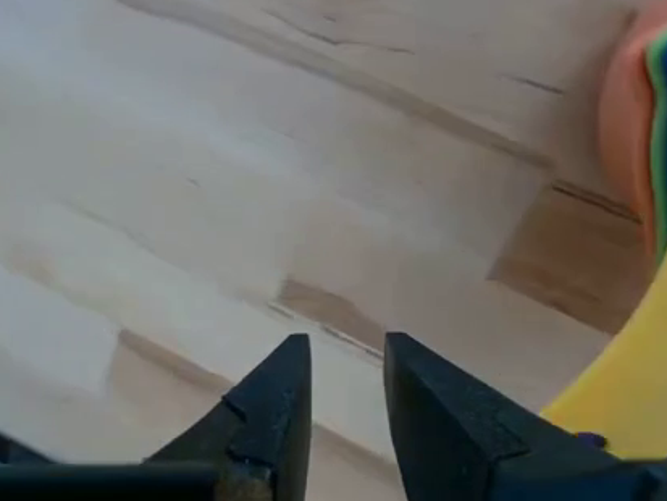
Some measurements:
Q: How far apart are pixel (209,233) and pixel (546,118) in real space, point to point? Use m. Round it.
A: It comes to 0.12 metres.
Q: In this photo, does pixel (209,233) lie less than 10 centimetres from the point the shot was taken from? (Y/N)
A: N
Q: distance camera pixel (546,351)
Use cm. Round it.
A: 19 centimetres, roughly.
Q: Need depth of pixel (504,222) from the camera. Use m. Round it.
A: It's roughly 0.18 metres from the lens.
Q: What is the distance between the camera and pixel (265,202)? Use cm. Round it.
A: I'd say 19 centimetres.
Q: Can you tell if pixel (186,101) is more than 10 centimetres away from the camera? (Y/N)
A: Y
